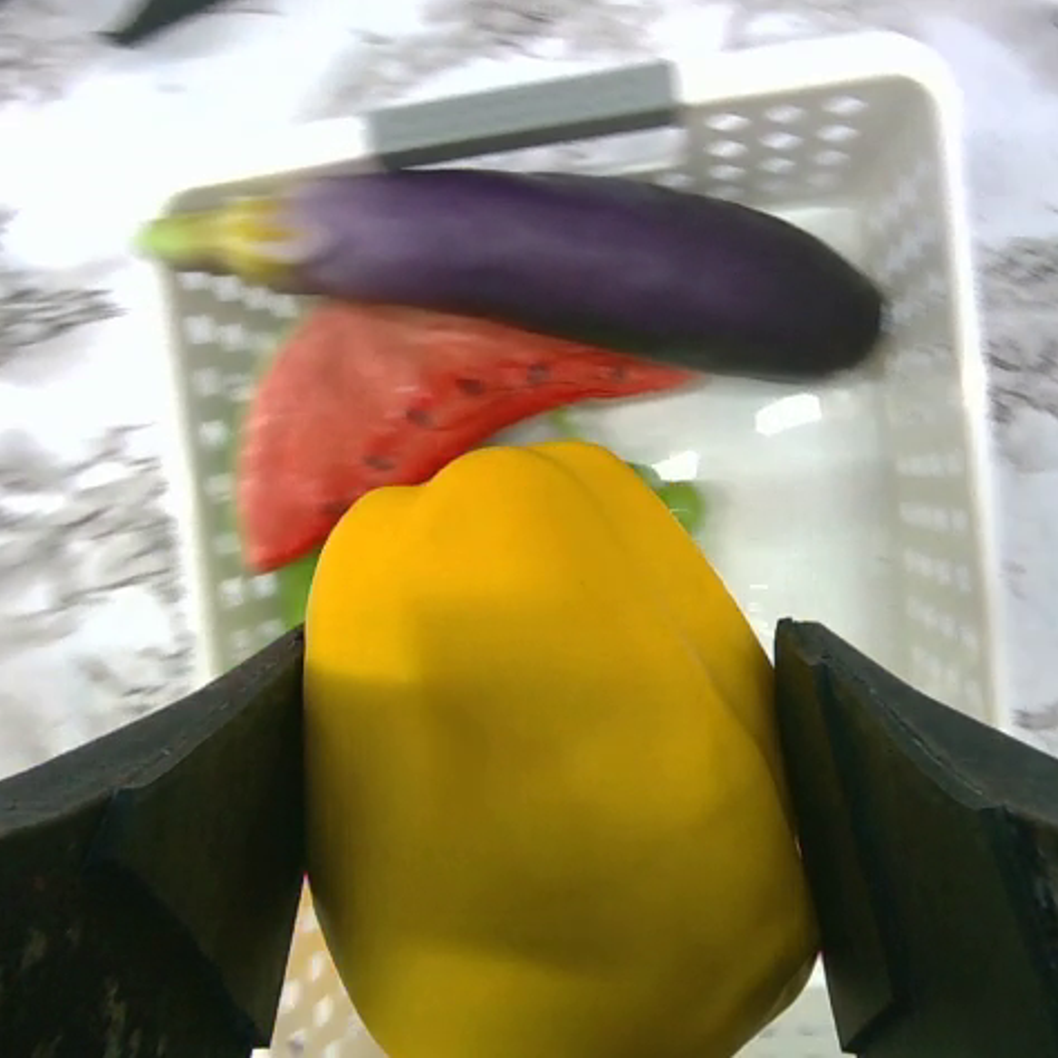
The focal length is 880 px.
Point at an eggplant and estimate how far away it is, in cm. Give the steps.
Position in the image: (614, 264)
Edges: (255, 196), (880, 316)
Span in pixels = √((880 − 255)² + (316 − 196)²) = 636 px
True span ≈ 17.1 cm
Distance from the camera = focal length × true span ÷ span in pixels = 880 × 17.1 ÷ 636 = 23.7 cm
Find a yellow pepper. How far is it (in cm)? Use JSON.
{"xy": [556, 869], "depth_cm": 10.1}
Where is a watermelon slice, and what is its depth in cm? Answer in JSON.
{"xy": [378, 393], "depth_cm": 24.4}
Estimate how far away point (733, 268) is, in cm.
23.2
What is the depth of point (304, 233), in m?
0.216
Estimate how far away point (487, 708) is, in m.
0.107
